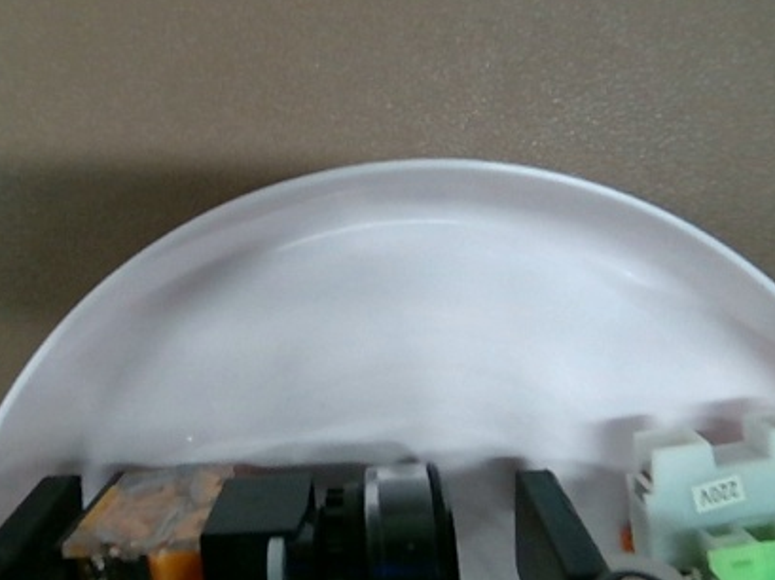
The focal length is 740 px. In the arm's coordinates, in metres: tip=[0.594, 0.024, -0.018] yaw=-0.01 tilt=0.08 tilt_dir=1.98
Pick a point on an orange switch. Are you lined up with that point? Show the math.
Orange switch: at (258, 556)
Where the gripper would land: (298, 486)
Error right in the image ≈ -0.002 m
Error up in the image ≈ 0.007 m (as if seen from straight overhead; perspective puts the point's pixel below the landing spot)
Image right, in the arm's axes = (cos(yaw), sin(yaw)) = (cos(-0.01), sin(-0.01)) = (1.000, -0.010)
Image up, in the arm's axes = (-sin(yaw), cos(yaw)) = (0.010, 1.000)
Move = error right × image right + error up × image up = -0.002 × (1.000, -0.010) + 0.007 × (0.010, 1.000) = (-0.002, 0.007) m
New position = tip + move = (0.594, 0.024) + (-0.002, 0.007) = (0.592, 0.031) m
Distance to move = √((-0.002)² + 0.007²) = 0.007 m
Lined up (within 0.02 m)? 0.007 < 0.02, so yes
